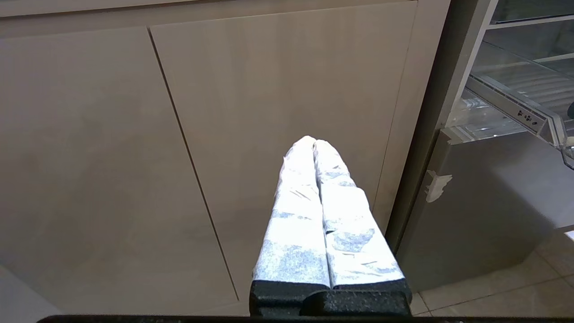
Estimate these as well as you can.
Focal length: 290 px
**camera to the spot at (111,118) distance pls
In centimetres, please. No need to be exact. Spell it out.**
Fifty-one centimetres.

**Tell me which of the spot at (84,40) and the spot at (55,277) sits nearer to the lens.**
The spot at (84,40).

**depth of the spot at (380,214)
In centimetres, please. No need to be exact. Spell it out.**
Eighty-seven centimetres.

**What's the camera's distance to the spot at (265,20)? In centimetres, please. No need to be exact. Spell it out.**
Forty-seven centimetres.

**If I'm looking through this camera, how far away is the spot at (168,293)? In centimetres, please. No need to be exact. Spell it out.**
Ninety-one centimetres.

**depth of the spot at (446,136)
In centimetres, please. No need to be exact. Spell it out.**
Sixty-four centimetres.

